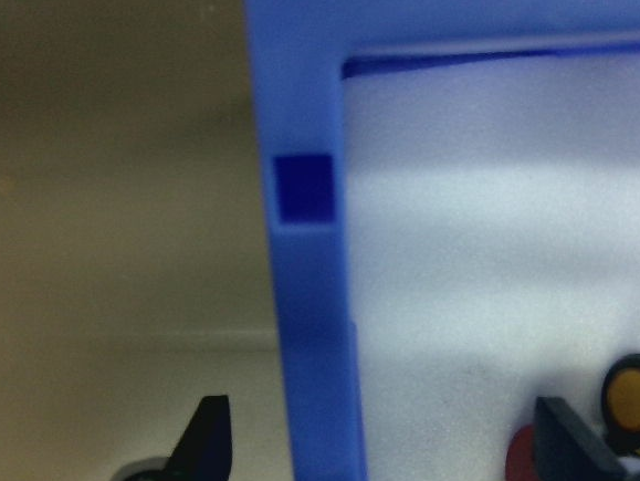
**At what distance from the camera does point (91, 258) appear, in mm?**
Roughly 220mm

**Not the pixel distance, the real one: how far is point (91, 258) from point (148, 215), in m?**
Roughly 0.033m

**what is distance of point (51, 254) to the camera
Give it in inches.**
Roughly 8.6in

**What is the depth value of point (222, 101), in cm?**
Roughly 19.9cm

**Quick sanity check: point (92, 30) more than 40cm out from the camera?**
Nope

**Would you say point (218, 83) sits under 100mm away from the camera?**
Nope

